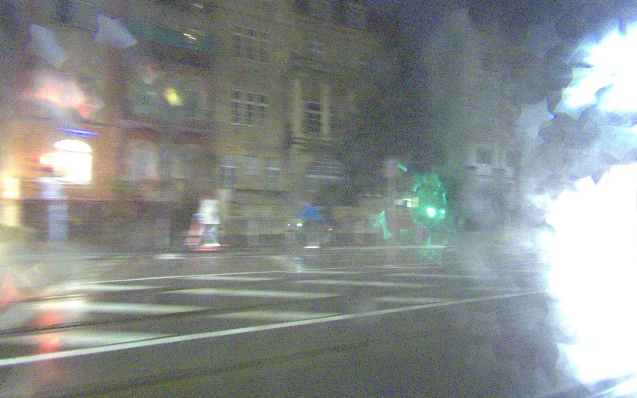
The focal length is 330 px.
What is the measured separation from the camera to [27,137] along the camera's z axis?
638 inches

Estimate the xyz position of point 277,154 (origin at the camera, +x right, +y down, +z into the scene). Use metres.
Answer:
(-2.89, -2.98, 21.66)

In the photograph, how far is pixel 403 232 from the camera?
1806cm

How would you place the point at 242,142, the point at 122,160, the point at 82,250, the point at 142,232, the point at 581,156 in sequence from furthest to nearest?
the point at 581,156 > the point at 242,142 > the point at 122,160 > the point at 142,232 > the point at 82,250

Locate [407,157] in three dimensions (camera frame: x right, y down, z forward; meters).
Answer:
(4.34, -2.12, 16.30)

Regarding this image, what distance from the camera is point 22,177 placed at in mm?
14733

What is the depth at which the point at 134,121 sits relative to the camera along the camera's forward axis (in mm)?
16521

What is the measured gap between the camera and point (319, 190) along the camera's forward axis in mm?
20302

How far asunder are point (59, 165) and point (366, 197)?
18.4 metres

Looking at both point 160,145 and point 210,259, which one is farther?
point 160,145

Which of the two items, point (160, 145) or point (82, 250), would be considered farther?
point (160, 145)

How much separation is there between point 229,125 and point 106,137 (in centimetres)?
656

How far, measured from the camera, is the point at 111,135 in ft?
57.9

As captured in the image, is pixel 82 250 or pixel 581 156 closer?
pixel 82 250

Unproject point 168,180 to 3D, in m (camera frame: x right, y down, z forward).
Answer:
(-7.85, -1.04, 16.83)

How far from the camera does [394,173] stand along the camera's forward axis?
672 inches

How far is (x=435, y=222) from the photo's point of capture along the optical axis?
21271mm

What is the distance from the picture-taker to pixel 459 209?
1943 centimetres

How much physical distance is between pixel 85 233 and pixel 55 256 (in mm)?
4069

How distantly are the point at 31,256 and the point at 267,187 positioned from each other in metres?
13.7

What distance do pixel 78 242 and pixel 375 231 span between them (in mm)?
12847

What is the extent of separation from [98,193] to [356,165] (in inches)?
554

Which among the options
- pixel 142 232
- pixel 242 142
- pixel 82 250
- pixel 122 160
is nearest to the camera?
pixel 82 250
